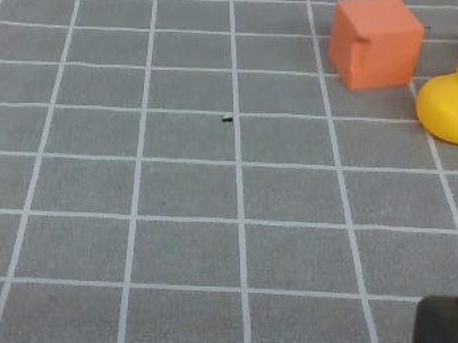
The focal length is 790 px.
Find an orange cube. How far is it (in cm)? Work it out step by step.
Pixel: (375, 34)
Edges: (330, 42), (420, 42)
Apparent span = 420 − 330 = 90 px
Physical span ≈ 5.3 cm
Distance = focal length × physical span ÷ apparent span = 790 × 5.3 ÷ 90 = 46.5 cm
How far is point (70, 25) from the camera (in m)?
0.52
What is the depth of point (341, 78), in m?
0.47
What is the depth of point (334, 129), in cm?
43.6
